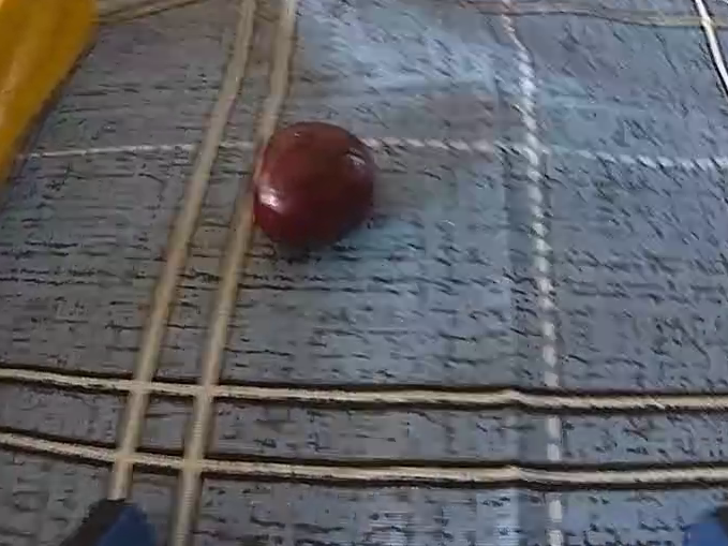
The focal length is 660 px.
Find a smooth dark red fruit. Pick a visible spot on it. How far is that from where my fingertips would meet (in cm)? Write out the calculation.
Where the fingertips would meet: pixel (419, 490), depth ≈ 13.1 cm
Smooth dark red fruit: pixel (314, 185), depth ≈ 13.3 cm
Forward = object depth - fingertip depth = 13.3 - 13.1 = 0.2 cm
Right of the fingertips ≈ -2.2 cm
Down from the fingertips ≈ -6.2 cm
Total distance = √(forward² + right² + down²) = √(0.2² + (-2.2)² + (-6.2)²) = 6.6 cm
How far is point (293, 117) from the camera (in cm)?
16.7
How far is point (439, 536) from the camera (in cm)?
11.2
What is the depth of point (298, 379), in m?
0.128
